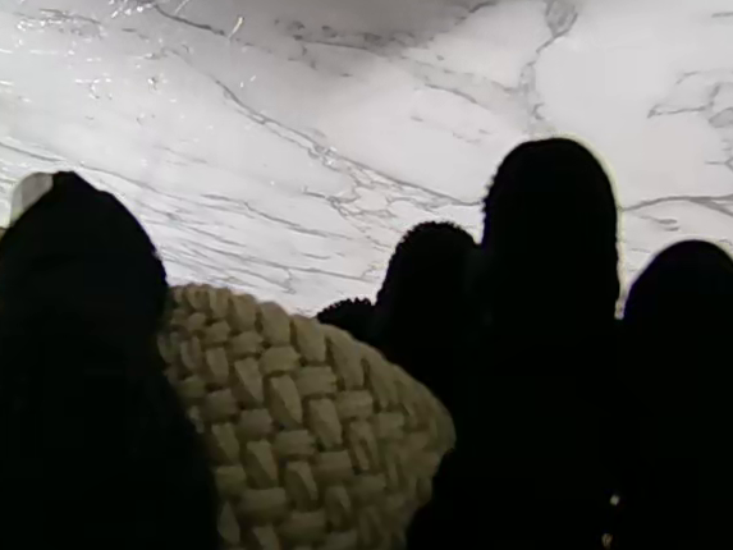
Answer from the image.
Tell me the distance between the camera and the belt roll located at (x=308, y=447). Use cm. roughly 8.3 cm
Between the spot at pixel (x=147, y=196) and the spot at pixel (x=563, y=22), which is further from where the shot was taken? the spot at pixel (x=147, y=196)
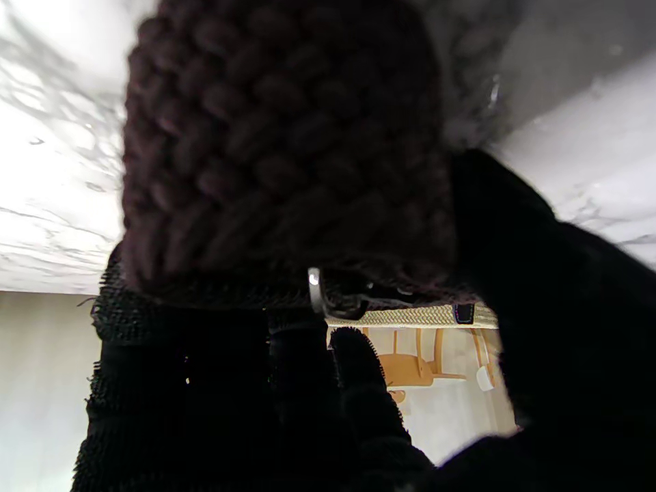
Tell me the distance between the camera and the dark braided belt roll located at (x=290, y=150). Use cm. roughly 5.3 cm
Between the spot at pixel (x=59, y=300) and the spot at pixel (x=95, y=63), which is further from where the shot was taken? the spot at pixel (x=59, y=300)
